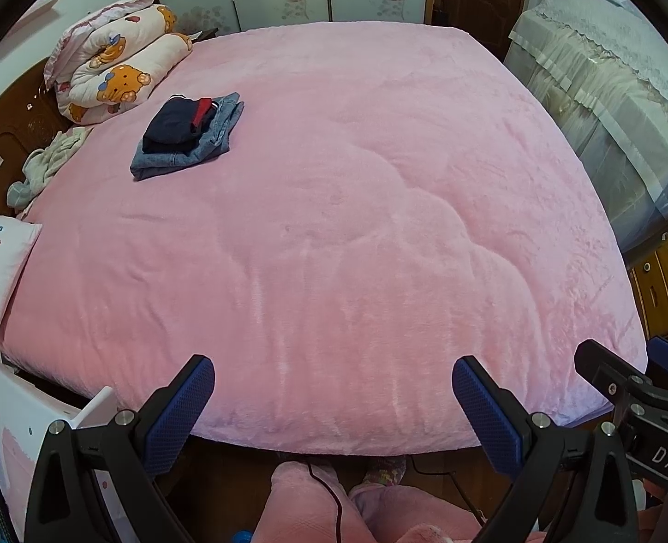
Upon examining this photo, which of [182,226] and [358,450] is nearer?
[358,450]

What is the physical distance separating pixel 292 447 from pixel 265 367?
0.127 metres

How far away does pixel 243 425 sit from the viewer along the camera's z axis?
0.350m

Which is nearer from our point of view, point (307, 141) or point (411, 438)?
point (411, 438)

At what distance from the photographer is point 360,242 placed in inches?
17.55

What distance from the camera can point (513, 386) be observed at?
335 millimetres

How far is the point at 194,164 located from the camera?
556 mm

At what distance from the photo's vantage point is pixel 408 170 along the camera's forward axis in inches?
19.95

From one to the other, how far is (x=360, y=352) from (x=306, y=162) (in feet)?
1.221

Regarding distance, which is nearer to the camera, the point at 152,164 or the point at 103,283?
the point at 103,283

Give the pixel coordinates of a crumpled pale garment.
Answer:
(48, 163)

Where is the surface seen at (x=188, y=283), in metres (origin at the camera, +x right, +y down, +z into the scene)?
(-0.241, 0.018, 0.426)

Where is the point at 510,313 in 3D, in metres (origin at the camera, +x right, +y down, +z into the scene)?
(0.276, 0.065, 0.377)

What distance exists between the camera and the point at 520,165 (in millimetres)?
504

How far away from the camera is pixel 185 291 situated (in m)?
0.419

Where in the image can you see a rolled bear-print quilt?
(120,62)

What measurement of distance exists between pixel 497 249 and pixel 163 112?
81.5 centimetres

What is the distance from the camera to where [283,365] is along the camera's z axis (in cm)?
37.3

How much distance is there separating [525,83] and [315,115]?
151.8 centimetres

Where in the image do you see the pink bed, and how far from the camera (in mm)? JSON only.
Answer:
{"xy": [332, 242], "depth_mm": 449}
